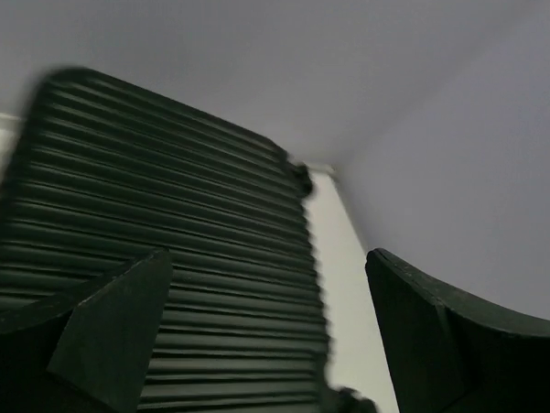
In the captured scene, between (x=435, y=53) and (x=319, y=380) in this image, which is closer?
(x=319, y=380)

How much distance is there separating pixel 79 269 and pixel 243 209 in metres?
0.189

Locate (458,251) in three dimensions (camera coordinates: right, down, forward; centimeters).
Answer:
(41.7, 10.2, 79.2)

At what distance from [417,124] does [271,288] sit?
2.252 feet

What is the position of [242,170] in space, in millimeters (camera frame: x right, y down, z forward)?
(-41, -45, 455)

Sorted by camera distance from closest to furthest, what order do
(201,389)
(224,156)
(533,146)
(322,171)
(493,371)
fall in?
(493,371), (201,389), (224,156), (533,146), (322,171)

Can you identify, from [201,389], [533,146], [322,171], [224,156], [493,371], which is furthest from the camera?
[322,171]

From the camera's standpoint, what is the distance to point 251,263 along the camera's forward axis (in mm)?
383

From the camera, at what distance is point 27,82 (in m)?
0.536

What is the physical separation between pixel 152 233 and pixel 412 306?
279 millimetres

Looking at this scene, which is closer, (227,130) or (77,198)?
(77,198)

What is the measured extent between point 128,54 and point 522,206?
77.3 centimetres

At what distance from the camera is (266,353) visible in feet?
1.103

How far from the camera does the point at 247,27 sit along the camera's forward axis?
1.873 feet

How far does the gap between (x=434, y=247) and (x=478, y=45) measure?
1.496ft

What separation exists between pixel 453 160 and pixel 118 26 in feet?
2.356

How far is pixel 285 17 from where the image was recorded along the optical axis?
0.577 metres

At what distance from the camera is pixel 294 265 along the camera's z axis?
419 mm

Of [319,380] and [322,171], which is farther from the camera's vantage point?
[322,171]

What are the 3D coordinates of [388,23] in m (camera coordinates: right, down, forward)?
(0.208, -0.334, 0.648)

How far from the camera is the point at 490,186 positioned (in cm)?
74.9

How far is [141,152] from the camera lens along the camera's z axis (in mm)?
375

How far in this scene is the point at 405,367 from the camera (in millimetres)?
105
